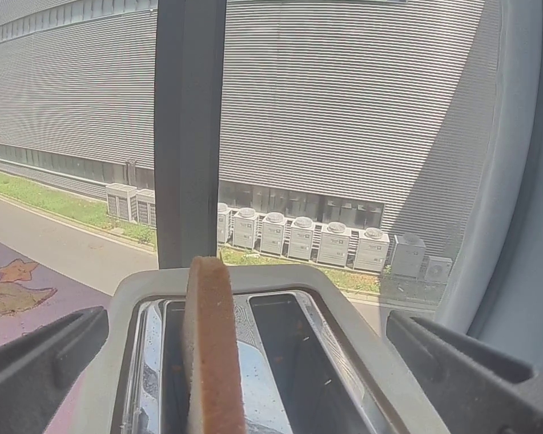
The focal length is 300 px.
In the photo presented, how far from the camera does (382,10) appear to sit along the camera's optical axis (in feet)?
1.348

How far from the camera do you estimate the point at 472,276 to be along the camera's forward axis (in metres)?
0.368

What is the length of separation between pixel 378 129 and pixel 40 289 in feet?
1.885

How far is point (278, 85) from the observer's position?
0.479 meters

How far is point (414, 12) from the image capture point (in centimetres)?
40.3

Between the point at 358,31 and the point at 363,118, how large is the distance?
0.493ft

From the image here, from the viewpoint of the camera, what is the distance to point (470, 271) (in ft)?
1.212

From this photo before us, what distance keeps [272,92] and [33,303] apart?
488mm

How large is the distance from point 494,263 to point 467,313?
84 mm

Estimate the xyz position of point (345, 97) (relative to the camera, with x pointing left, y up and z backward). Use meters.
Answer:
(-0.126, 0.195, -0.458)

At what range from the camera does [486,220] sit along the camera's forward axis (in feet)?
1.121

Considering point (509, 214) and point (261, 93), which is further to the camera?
point (261, 93)

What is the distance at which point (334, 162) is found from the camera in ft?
1.664

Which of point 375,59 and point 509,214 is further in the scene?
point 375,59

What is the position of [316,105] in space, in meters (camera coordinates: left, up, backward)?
(-0.077, 0.185, -0.471)

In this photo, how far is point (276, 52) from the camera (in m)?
0.462

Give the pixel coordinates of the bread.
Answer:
(214, 414)
